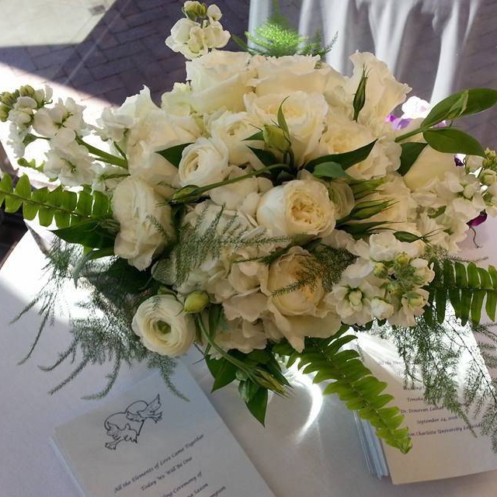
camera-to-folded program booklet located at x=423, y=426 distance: 108.5cm.
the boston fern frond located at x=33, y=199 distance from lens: 89.0cm.
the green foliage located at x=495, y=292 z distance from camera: 94.6cm.
